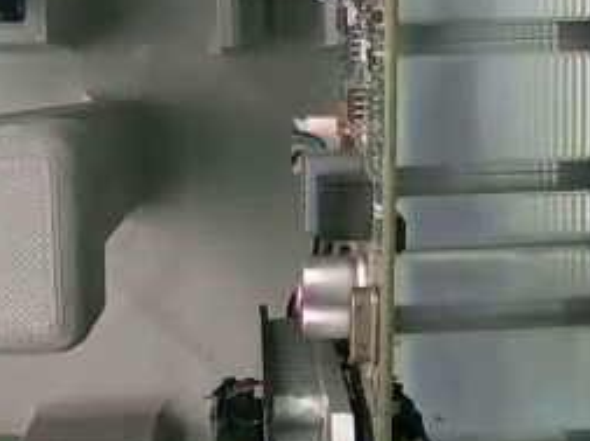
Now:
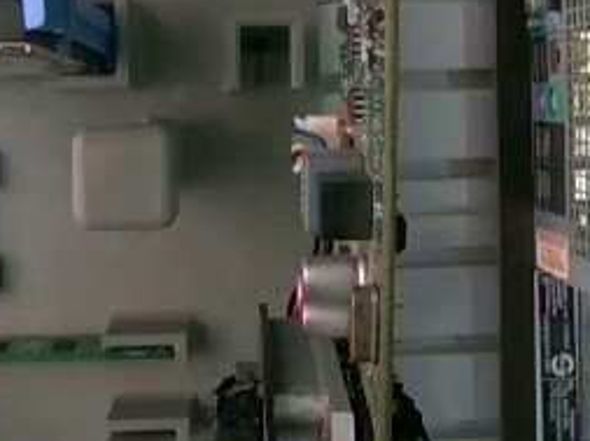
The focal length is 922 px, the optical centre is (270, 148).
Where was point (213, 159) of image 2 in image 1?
[186, 164]
